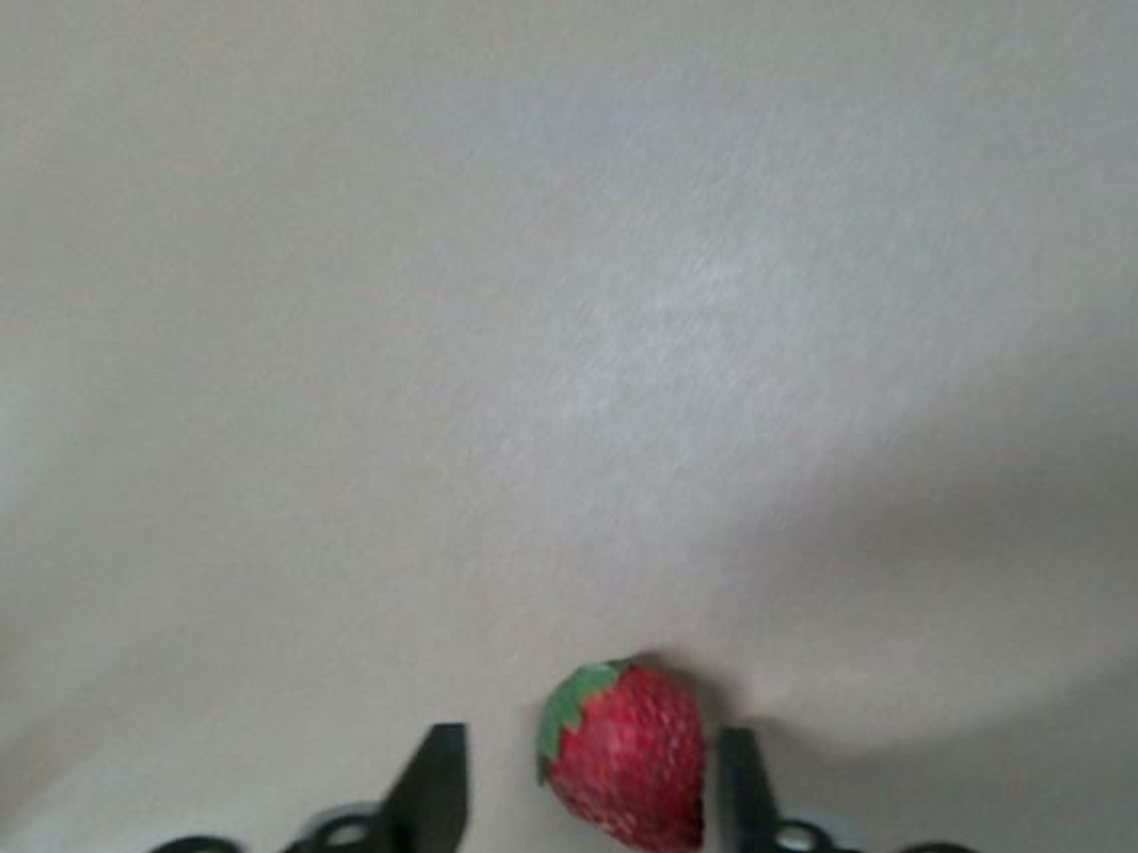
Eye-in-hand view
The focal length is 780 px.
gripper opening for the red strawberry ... 3.5 centimetres
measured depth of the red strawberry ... 14.8 centimetres
